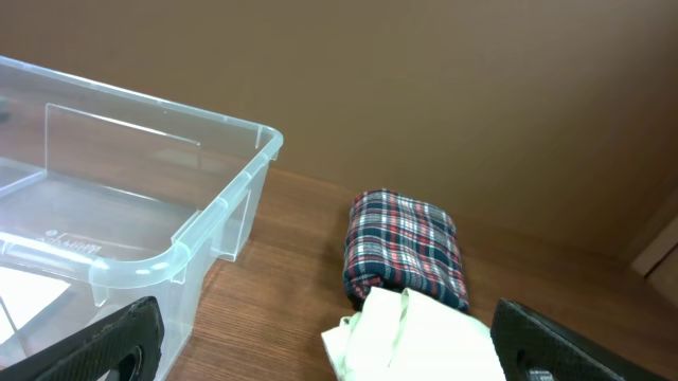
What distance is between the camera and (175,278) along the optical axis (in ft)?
0.665

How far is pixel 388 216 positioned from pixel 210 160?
233 millimetres

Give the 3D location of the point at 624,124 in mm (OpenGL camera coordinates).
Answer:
(455, 103, -537)

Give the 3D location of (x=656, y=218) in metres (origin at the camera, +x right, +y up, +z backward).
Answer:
(0.559, -0.051, -0.594)

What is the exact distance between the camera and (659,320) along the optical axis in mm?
490

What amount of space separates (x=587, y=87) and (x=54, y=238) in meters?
0.725

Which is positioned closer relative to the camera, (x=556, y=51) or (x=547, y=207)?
(x=556, y=51)

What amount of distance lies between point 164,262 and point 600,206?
0.690 meters

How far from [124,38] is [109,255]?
1.338 ft

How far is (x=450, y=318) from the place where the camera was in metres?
0.291

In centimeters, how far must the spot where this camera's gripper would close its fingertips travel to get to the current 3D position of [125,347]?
5.1

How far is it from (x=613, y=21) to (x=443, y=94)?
9.69 inches

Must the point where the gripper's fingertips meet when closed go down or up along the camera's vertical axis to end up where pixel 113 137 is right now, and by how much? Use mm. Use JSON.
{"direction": "up", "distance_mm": 99}

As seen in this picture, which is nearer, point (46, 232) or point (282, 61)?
point (46, 232)

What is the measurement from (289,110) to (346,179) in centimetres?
15.8

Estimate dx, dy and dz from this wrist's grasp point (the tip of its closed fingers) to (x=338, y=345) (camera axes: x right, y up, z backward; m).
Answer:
(0.002, -0.092, -0.183)

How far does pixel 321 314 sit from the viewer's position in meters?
0.346

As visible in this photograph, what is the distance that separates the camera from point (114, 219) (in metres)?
0.396

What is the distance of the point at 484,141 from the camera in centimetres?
57.2

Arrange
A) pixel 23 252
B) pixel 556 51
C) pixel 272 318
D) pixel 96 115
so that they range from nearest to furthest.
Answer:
pixel 23 252, pixel 272 318, pixel 96 115, pixel 556 51

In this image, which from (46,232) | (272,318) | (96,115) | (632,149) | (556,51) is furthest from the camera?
(632,149)

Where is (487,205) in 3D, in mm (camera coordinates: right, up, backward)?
(275, -30, -620)

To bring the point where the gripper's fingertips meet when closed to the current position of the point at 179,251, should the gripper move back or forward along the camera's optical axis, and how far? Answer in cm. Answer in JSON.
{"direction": "forward", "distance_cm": 10.7}

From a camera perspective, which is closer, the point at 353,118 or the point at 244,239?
the point at 244,239

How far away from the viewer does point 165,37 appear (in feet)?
1.834

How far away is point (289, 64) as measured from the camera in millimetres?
554

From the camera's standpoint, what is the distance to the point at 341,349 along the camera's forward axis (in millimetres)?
274
